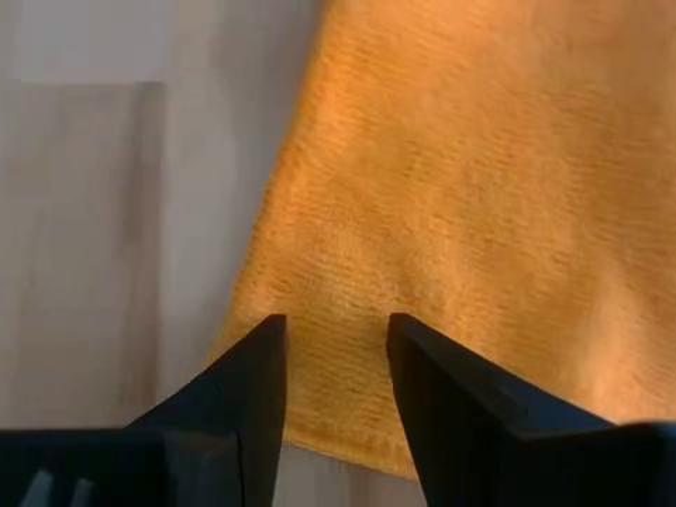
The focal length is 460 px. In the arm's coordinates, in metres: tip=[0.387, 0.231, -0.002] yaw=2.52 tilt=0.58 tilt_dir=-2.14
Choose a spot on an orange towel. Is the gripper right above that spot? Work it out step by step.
Orange towel: pixel (506, 192)
Going straight down, the gripper lands at: (342, 333)
Error right in the picture: about 0.043 m
Error up in the picture: about 0.036 m
Picture right, in the arm's axes = (cos(yaw), sin(yaw)) = (cos(2.52), sin(2.52)) = (-0.813, 0.582)
Picture up, in the arm's axes = (-sin(yaw), cos(yaw)) = (-0.582, -0.813)
Move = error right * picture right + error up * picture up = 0.043 * (-0.813, 0.582) + 0.036 * (-0.582, -0.813) = (-0.056, -0.004) m
Goal = tip + move = (0.387, 0.231) + (-0.056, -0.004) = (0.331, 0.227) m
Length of the move = sqrt((-0.056)^2 + (-0.004)^2) = 0.056 m
Lined up (within 0.02 m)? 0.056 >= 0.02, so no
